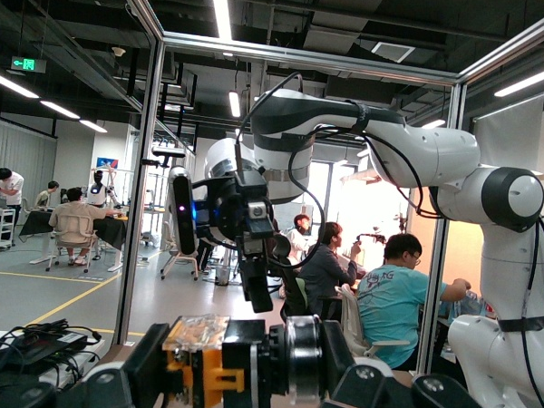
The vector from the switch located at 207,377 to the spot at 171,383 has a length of 0.9 inches.
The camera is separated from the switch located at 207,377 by 5.1 inches.
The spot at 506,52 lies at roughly 40.4 inches from the camera.
